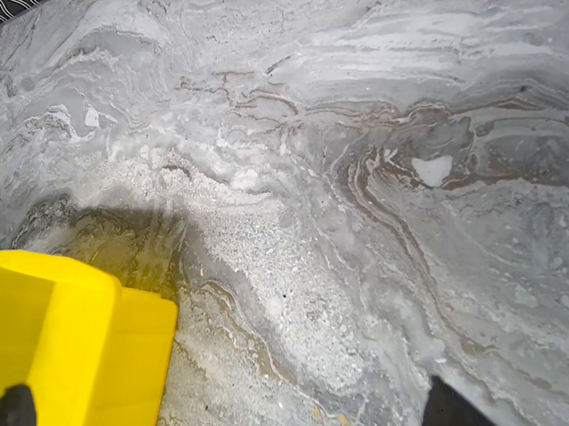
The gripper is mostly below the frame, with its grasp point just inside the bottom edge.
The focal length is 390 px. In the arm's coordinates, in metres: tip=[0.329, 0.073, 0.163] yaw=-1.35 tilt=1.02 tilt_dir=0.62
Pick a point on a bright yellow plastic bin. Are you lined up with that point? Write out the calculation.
Bright yellow plastic bin: at (58, 331)
Spot straight below the gripper: (378, 390)
Offset right in the image ≈ -0.280 m
Offset up in the image ≈ 0.045 m
Image right, in the arm's axes = (cos(yaw), sin(yaw)) = (cos(-1.35), sin(-1.35)) = (0.219, -0.976)
Image up, in the arm's axes = (-sin(yaw), cos(yaw)) = (0.976, 0.219)
Move = offset right × image right + offset up × image up = -0.280 × (0.219, -0.976) + 0.045 × (0.976, 0.219) = (-0.017, 0.283) m
Target = tip + move = (0.329, 0.073) + (-0.017, 0.283) = (0.312, 0.356) m
Distance to move = √((-0.017)² + 0.283²) = 0.284 m
Lined up (within 0.02 m)? 0.284 ≥ 0.02, so no
